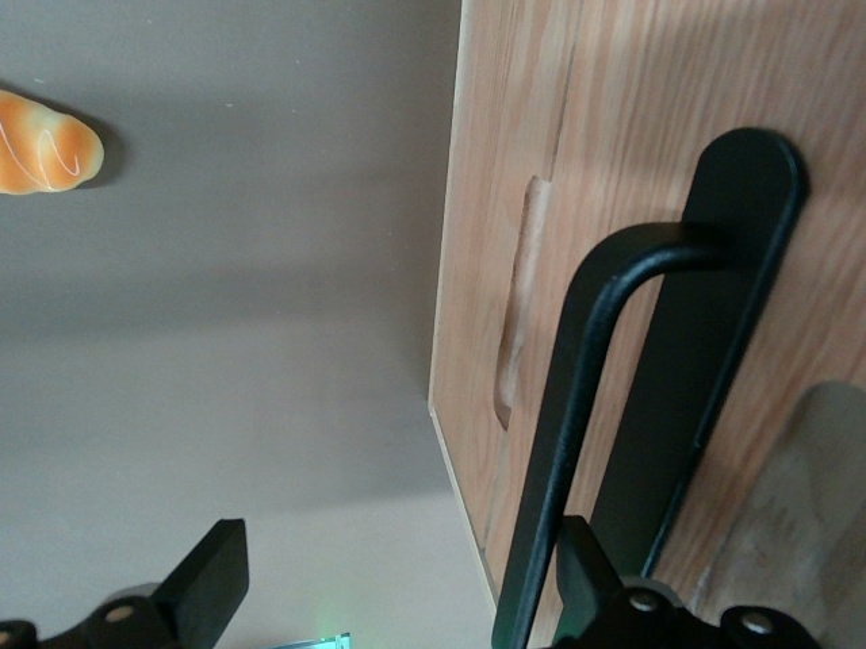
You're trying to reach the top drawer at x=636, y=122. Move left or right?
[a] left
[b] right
[b] right
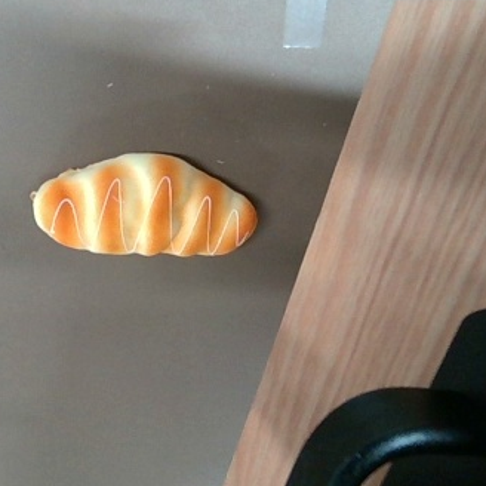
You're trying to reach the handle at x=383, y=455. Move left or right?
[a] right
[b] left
[a] right
